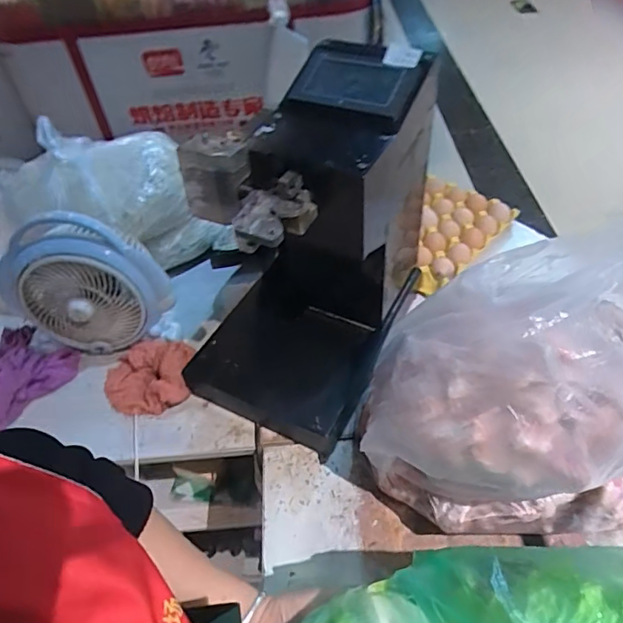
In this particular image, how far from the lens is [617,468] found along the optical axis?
18.35 inches

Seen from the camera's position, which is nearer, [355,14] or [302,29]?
[355,14]

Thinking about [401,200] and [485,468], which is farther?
[401,200]

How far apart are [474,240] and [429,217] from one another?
3.60 inches

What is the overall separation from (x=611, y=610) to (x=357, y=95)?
1.776ft

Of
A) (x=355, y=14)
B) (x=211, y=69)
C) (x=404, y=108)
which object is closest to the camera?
(x=404, y=108)

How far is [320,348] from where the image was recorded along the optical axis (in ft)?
2.563

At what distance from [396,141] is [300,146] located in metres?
0.104

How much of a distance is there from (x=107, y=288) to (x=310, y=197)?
15.71 inches

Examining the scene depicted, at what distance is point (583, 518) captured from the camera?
568 mm

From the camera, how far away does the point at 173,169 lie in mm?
909

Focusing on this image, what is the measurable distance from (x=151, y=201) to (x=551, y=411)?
0.712 m

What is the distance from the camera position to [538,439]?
0.461 metres

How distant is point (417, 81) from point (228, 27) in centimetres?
189.8

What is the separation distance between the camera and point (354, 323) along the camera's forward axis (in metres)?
0.806

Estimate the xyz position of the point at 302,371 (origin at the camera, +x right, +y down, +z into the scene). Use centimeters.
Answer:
(-1.4, 8.9, 75.6)

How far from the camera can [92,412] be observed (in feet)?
2.659

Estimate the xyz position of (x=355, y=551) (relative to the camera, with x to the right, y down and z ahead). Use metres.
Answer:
(0.055, 0.302, 0.643)

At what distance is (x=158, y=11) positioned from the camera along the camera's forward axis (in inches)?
91.72

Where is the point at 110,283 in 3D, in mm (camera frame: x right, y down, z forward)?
(-309, -43, 786)

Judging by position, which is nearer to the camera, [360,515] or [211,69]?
[360,515]

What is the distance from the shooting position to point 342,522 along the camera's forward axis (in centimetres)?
66.4

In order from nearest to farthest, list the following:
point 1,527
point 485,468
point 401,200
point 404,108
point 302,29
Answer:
point 1,527 < point 485,468 < point 404,108 < point 401,200 < point 302,29
